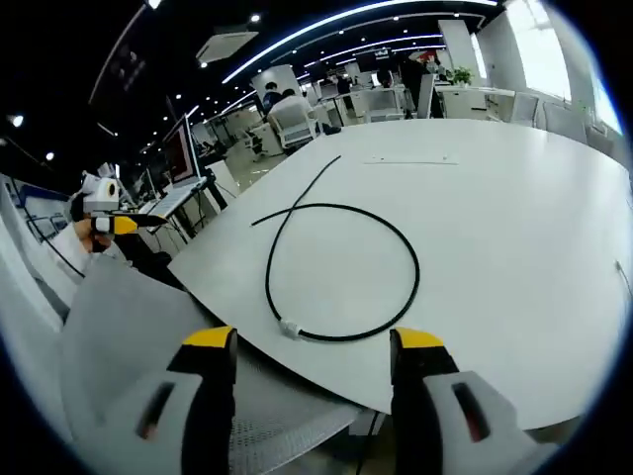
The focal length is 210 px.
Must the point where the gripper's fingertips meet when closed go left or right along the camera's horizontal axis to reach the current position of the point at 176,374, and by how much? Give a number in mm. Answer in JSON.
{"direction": "left", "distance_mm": 52}

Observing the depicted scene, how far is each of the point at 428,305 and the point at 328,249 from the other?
7.08 inches

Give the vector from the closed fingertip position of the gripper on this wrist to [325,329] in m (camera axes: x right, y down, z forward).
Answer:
(0.006, 0.052, 0.114)

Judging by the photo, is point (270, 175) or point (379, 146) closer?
point (379, 146)

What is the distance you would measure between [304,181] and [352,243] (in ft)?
0.96

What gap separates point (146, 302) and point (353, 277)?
306 mm

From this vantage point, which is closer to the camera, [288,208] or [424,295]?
[424,295]

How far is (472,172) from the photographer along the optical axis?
1.186ft

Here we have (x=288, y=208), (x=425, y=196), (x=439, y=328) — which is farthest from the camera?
(x=288, y=208)

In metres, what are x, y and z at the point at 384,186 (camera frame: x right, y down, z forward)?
(0.142, -0.109, 0.420)

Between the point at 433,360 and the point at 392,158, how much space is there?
538 mm

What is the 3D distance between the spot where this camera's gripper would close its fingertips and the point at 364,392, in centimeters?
11.7

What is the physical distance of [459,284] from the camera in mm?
216

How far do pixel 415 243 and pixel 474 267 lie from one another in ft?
0.32

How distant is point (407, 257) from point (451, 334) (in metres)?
0.13

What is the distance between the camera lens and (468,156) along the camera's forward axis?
0.41 meters

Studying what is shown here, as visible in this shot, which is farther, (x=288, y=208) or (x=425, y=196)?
(x=288, y=208)

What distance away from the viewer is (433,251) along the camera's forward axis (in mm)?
266

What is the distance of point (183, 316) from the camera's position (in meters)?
0.26

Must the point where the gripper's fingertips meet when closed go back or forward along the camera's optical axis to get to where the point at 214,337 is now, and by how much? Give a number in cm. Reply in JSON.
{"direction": "back", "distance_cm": 4.9}

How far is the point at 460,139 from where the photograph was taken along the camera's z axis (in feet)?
1.62

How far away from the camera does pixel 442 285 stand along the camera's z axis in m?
0.23

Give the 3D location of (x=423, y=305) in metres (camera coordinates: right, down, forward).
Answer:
(0.128, 0.082, 0.218)

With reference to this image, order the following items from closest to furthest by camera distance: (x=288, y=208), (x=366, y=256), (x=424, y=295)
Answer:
(x=424, y=295), (x=366, y=256), (x=288, y=208)

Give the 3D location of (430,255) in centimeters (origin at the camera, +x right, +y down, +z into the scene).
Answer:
(16.0, 2.6, 26.3)

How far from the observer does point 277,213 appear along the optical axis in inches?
18.75

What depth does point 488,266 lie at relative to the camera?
0.21 m
